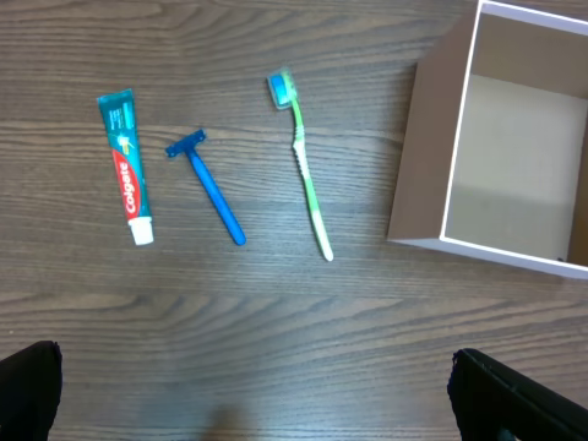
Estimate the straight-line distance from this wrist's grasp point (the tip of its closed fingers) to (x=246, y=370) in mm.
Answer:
294

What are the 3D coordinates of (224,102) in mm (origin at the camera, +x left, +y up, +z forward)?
(68, 115, 381)

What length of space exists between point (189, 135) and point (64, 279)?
0.177 metres

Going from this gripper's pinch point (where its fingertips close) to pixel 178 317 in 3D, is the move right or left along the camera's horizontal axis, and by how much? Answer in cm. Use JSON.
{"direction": "left", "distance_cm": 9.8}

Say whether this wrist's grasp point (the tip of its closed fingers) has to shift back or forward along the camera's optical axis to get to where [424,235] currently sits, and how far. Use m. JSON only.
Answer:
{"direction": "forward", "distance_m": 0.220}

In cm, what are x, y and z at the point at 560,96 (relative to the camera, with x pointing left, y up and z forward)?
(-27.1, 12.7, 43.0)

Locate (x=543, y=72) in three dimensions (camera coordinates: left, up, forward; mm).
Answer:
(-232, 138, 391)

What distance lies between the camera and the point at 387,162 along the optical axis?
0.400 m

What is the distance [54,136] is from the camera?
356mm

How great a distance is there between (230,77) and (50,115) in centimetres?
17.6

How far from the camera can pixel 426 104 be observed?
0.365m

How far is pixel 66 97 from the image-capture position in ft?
1.182

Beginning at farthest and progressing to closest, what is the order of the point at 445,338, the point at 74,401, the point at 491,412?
the point at 445,338, the point at 74,401, the point at 491,412

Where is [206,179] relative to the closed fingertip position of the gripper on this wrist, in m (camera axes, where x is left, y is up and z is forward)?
(0.070, 0.071, 0.262)

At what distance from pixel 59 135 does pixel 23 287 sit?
0.477 ft

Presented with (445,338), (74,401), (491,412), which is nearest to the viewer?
(491,412)

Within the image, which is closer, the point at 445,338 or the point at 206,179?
the point at 206,179

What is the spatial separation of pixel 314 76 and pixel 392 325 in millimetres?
254

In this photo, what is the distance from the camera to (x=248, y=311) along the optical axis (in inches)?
14.60

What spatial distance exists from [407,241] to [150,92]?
27.9cm

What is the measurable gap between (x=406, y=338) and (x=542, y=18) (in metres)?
0.288

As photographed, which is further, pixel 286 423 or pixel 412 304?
pixel 412 304

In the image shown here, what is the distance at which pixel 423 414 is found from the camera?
388 mm

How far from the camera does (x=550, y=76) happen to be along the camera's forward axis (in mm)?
395

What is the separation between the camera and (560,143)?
426mm

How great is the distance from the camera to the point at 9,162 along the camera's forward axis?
348mm

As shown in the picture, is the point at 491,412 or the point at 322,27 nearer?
the point at 491,412
